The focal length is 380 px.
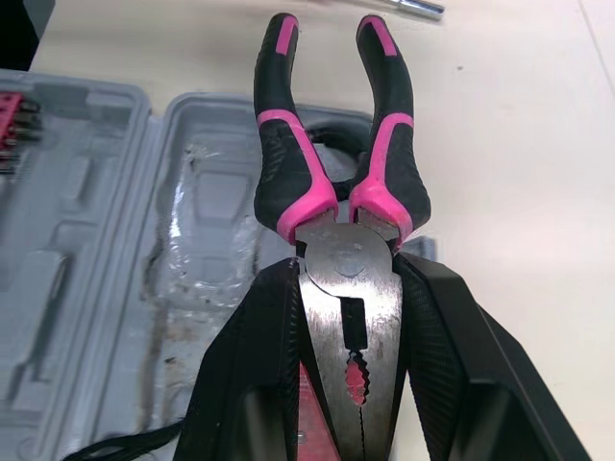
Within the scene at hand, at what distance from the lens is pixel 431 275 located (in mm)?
76

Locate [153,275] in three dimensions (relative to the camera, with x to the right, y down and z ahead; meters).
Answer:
(-0.074, 0.021, 0.178)

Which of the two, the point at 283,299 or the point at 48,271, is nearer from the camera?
the point at 283,299

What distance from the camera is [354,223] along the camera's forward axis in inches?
3.64

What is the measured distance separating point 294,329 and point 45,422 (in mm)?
140

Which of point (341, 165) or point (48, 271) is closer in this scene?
point (48, 271)

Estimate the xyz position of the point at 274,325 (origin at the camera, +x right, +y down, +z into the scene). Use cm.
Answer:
(-0.6, 1.6, 6.6)

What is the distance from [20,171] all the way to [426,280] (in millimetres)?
208

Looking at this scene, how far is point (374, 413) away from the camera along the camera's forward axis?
2.91 inches

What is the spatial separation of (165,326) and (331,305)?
0.381 feet

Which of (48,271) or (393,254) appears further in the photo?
(48,271)

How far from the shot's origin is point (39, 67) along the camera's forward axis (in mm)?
225

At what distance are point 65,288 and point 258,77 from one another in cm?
12.8

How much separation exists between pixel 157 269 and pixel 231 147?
0.08 metres

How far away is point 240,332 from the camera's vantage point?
0.07 m

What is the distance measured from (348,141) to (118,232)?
5.13 inches

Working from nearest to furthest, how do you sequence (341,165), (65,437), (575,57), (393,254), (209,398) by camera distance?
(209,398) → (393,254) → (65,437) → (341,165) → (575,57)

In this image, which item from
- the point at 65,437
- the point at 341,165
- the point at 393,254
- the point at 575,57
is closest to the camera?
the point at 393,254

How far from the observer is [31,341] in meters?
0.16

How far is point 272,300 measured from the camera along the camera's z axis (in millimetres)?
72

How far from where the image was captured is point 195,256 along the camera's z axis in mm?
185

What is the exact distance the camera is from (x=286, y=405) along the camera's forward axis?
2.37 inches

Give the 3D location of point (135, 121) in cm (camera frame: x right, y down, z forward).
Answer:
(-9.3, -5.9, 20.1)
